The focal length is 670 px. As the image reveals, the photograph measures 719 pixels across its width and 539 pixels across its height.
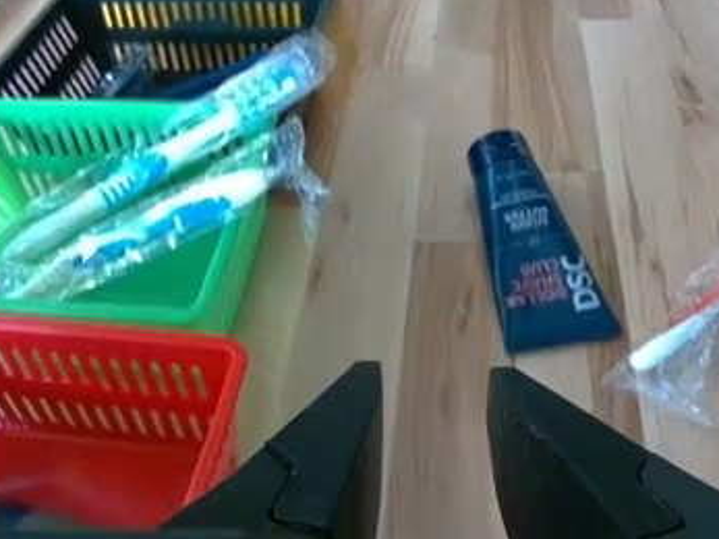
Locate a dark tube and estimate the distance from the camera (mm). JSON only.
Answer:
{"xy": [539, 268], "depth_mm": 269}

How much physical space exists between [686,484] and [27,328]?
7.82 inches

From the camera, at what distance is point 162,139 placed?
10.82 inches

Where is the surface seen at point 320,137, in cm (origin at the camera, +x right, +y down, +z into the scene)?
(-2.1, -6.9, 35.9)

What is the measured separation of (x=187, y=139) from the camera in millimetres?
270

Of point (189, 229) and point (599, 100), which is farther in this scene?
point (599, 100)

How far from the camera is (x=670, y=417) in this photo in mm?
233

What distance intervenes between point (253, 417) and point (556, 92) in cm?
24.3

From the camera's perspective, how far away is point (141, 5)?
0.377m

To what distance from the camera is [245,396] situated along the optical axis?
0.836 feet

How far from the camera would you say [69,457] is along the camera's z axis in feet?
0.786

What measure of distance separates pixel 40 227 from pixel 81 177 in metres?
0.026

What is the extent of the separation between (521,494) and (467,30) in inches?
14.98

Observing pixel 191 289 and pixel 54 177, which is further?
pixel 54 177

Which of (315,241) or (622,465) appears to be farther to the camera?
(315,241)

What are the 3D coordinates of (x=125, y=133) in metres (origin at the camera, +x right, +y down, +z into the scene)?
(-0.102, -0.059, 0.297)

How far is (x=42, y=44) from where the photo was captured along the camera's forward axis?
0.358 m

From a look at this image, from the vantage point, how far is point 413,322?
27.1 centimetres
